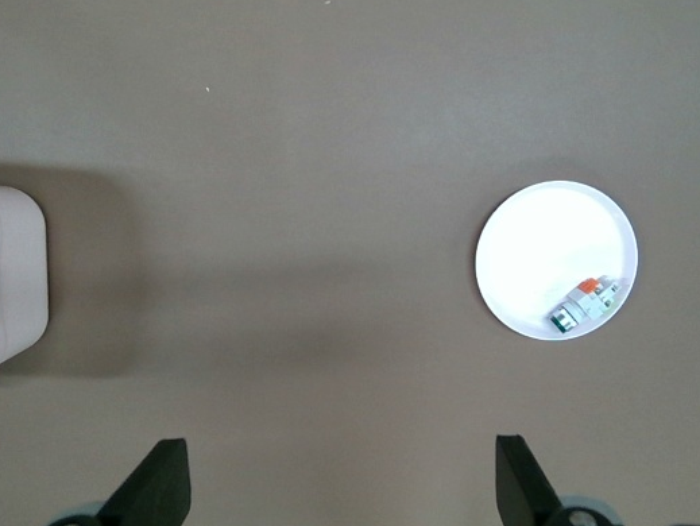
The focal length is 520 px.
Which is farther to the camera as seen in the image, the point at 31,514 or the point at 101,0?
the point at 31,514

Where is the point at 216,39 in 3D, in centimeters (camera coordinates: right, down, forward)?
(-15.0, -25.3, 59.3)

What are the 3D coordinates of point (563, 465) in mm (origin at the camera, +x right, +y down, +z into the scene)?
(267, 254, 638)

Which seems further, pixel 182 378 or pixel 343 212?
pixel 182 378

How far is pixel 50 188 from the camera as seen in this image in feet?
2.078

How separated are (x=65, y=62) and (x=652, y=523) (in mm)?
907

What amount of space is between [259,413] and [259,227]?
232 mm

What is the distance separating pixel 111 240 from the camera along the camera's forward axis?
0.638 m

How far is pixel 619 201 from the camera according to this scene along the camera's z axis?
58.5 cm

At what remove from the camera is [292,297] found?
63.1 cm

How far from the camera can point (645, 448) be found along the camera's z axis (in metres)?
0.627

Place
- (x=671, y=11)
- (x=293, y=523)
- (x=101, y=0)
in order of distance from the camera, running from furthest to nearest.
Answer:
(x=293, y=523) > (x=101, y=0) > (x=671, y=11)

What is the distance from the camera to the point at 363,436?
65.2 cm

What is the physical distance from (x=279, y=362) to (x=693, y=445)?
52.2 cm

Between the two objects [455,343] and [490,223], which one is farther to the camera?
[455,343]

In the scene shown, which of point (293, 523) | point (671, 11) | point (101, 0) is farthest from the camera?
point (293, 523)

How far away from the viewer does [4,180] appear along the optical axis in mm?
636

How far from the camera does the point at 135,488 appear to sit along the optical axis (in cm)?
12.3

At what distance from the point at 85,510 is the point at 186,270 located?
1.156ft

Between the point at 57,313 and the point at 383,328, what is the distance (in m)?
0.401

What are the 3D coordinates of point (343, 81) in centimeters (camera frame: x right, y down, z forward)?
(-0.7, -20.6, 58.9)

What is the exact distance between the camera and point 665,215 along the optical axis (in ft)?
1.914

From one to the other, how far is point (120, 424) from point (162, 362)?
102 millimetres
